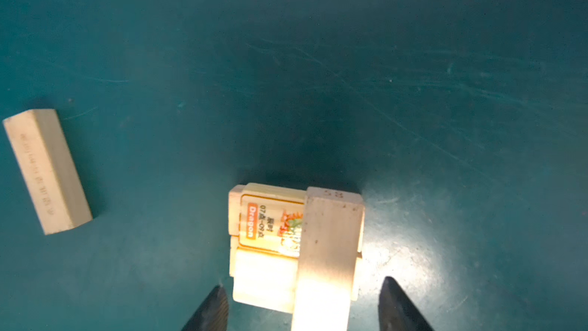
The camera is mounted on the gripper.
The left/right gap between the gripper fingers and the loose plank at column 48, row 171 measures 15.5 cm left.
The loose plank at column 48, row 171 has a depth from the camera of 16.1 cm.
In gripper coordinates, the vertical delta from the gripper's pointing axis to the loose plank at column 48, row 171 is 0.5 cm up.
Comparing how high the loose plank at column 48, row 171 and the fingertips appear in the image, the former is higher.
